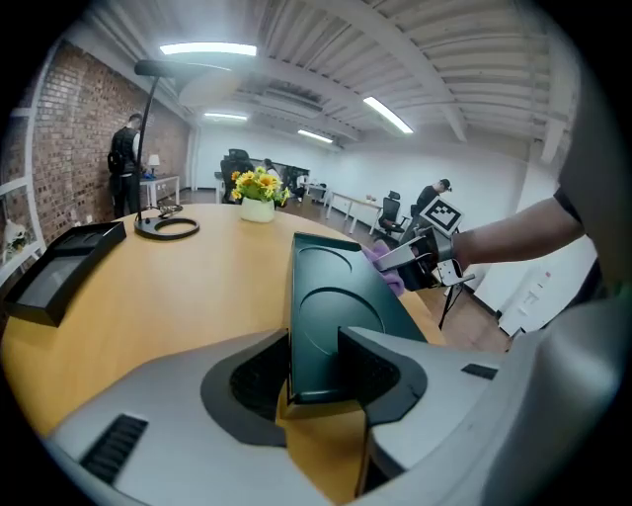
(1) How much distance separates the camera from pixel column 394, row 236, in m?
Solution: 3.537
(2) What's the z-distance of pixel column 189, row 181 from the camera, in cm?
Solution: 384.5
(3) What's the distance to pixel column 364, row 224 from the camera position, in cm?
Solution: 441.2
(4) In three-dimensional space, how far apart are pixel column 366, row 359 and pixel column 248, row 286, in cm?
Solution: 22.0
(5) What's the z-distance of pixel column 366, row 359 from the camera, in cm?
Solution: 7.3
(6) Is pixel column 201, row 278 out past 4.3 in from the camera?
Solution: yes
